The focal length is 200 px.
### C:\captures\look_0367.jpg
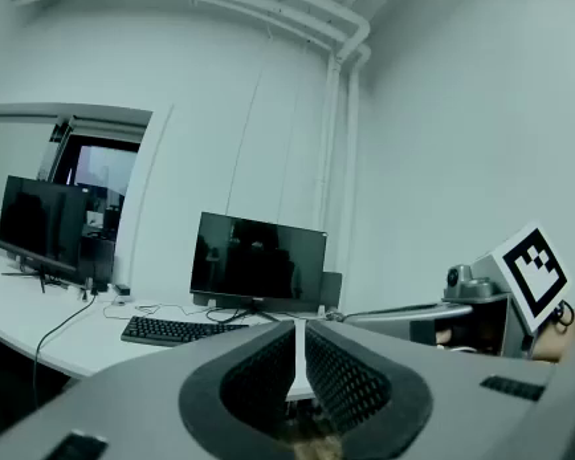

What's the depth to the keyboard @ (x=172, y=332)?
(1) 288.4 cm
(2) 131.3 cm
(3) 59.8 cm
3
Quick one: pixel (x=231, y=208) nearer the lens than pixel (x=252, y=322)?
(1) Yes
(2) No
2
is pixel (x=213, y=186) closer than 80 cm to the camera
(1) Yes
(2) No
2
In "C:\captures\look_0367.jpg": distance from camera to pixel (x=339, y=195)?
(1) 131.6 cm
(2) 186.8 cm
1
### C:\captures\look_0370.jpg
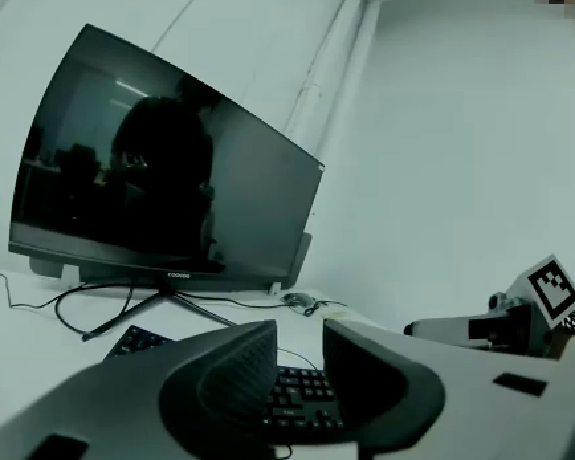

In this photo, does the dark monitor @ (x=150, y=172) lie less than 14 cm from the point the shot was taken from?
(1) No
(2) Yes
1
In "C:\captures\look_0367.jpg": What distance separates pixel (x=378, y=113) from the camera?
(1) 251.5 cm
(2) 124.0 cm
2
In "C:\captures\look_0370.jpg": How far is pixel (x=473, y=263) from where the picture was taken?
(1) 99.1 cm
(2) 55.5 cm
2
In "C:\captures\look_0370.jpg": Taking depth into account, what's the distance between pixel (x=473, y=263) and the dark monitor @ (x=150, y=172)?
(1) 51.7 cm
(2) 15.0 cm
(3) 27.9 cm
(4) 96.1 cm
4
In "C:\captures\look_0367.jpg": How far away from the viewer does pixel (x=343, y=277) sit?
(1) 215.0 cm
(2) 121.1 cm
2
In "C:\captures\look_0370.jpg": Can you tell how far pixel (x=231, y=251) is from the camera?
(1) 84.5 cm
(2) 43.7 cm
2
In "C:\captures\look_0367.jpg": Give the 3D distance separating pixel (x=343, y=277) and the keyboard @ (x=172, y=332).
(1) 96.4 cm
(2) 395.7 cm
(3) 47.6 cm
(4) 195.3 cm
1
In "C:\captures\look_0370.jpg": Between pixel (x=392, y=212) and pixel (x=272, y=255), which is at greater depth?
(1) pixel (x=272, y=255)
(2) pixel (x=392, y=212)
2
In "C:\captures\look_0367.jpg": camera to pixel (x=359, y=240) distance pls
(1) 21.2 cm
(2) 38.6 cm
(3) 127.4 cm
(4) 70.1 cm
3
